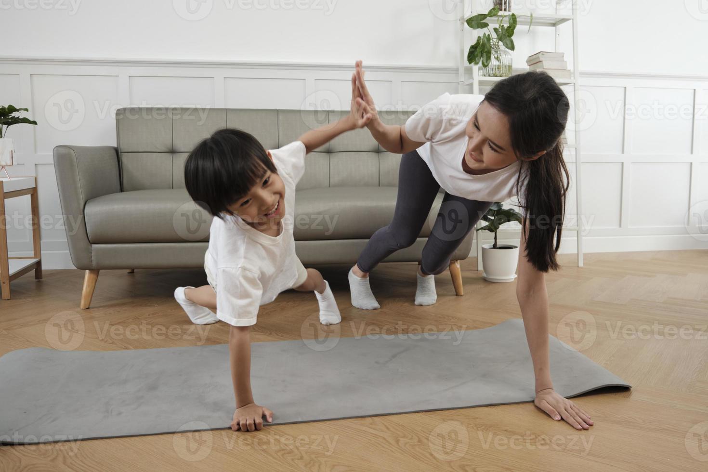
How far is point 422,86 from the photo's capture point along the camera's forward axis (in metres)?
3.03

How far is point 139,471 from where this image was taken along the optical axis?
3.12ft

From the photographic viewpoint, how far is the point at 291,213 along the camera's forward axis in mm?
1297

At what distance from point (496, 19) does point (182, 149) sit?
1.81 meters

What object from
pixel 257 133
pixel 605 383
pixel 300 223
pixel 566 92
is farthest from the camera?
pixel 566 92

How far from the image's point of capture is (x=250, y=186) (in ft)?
3.34

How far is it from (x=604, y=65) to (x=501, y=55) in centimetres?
78

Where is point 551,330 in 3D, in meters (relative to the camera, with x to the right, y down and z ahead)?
(0.65, 0.31, 1.73)

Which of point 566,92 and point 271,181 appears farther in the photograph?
point 566,92

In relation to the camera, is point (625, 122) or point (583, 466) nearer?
point (583, 466)

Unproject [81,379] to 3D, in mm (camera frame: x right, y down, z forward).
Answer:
(-694, 366, 1330)

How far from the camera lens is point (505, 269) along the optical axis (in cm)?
244

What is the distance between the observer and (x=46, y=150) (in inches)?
108

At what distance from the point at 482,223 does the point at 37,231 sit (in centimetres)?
229

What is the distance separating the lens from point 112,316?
1916 mm

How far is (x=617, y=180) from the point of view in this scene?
10.6ft

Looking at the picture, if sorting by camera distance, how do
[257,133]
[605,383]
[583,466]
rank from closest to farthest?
[583,466] → [605,383] → [257,133]

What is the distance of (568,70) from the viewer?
281 centimetres

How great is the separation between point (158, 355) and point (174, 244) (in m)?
0.62

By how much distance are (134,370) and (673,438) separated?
1.28 meters

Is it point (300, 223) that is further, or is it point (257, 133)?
point (257, 133)

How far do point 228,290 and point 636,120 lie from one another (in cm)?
304

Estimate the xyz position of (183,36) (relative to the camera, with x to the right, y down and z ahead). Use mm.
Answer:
(-909, -1063, 2787)
